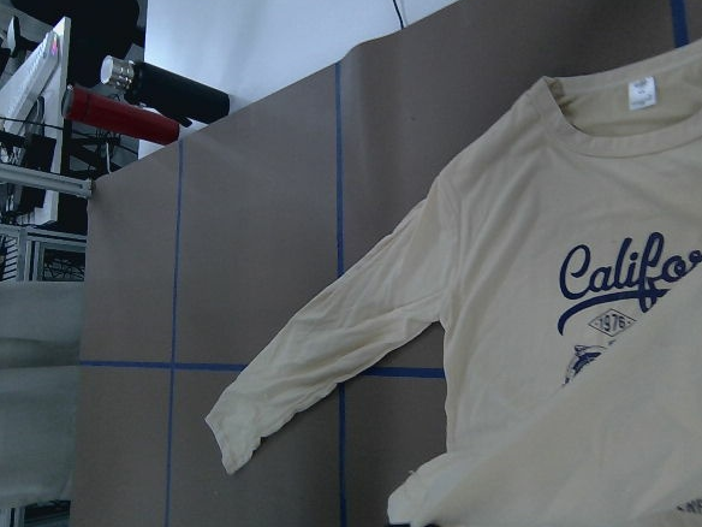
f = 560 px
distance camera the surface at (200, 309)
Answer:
It's 35.7 inches away.
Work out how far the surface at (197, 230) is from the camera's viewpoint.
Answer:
It's roughly 37.0 inches from the lens.
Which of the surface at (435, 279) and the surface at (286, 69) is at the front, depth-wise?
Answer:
Should be the surface at (435, 279).
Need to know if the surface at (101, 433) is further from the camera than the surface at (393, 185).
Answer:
yes
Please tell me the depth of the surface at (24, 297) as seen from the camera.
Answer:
It's 57.3 inches away.
